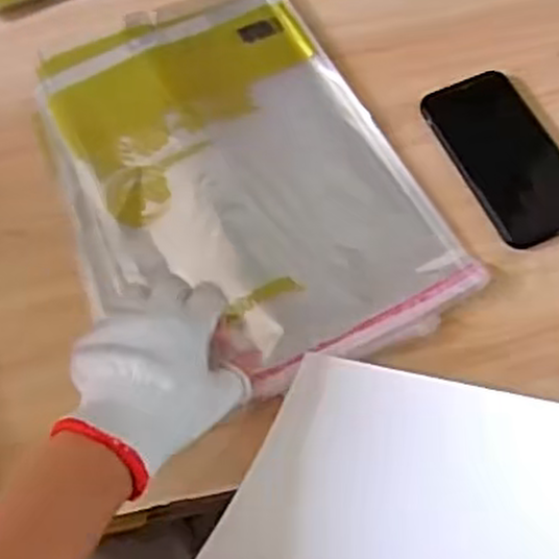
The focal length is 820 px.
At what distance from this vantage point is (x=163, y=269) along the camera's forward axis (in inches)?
23.92

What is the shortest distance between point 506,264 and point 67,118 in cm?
36.7

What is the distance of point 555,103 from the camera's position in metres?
0.663

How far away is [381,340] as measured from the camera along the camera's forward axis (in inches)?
22.78

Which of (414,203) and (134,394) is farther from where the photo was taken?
(414,203)

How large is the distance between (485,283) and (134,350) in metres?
0.257

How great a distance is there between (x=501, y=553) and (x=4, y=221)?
423 millimetres

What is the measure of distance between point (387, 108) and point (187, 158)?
165mm

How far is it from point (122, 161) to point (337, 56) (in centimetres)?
19.9

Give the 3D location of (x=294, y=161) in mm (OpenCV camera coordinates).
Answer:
(12, -93, 642)

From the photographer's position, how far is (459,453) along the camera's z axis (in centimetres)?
50.0

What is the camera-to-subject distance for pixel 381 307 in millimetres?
604

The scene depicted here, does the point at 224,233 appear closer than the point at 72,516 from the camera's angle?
No

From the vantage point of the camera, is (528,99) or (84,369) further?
(528,99)

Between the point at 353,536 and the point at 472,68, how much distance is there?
15.33 inches

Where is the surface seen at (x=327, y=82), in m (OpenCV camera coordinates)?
(0.040, -0.161, 0.668)

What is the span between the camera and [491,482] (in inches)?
19.15

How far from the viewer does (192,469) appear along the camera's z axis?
565 mm

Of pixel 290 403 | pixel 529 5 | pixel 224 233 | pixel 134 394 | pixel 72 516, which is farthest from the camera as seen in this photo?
pixel 529 5

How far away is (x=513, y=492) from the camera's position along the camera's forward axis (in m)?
0.481

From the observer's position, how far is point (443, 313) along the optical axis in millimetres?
586

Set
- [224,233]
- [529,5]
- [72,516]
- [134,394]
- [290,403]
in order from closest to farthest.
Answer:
[72,516], [134,394], [290,403], [224,233], [529,5]

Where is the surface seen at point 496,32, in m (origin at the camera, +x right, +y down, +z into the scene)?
(0.182, -0.207, 0.689)
